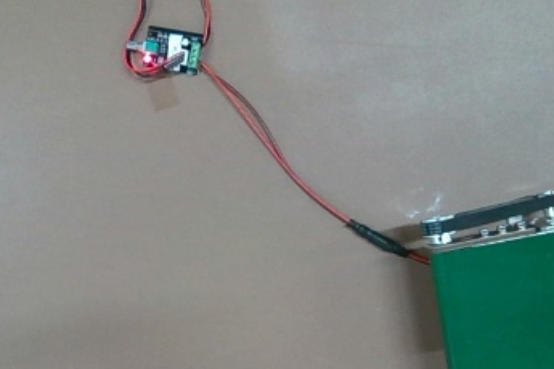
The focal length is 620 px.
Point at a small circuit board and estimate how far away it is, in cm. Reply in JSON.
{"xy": [169, 47], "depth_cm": 53.5}
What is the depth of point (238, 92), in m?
0.545
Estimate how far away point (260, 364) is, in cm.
57.8
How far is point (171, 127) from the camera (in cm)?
55.5
